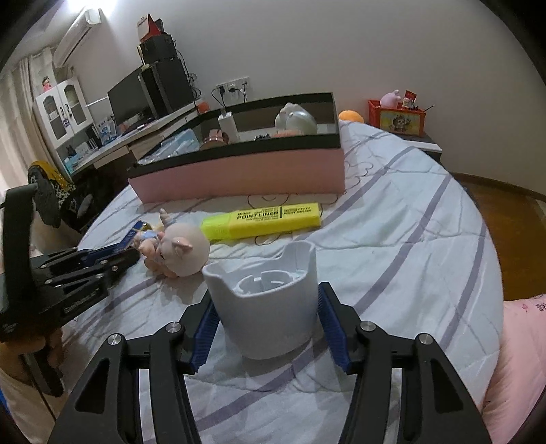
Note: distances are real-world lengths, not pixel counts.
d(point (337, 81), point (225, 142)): 45.4 inches
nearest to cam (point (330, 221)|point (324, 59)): point (330, 221)
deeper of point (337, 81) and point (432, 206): point (337, 81)
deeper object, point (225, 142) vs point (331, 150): point (225, 142)
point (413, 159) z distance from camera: 7.7 inches
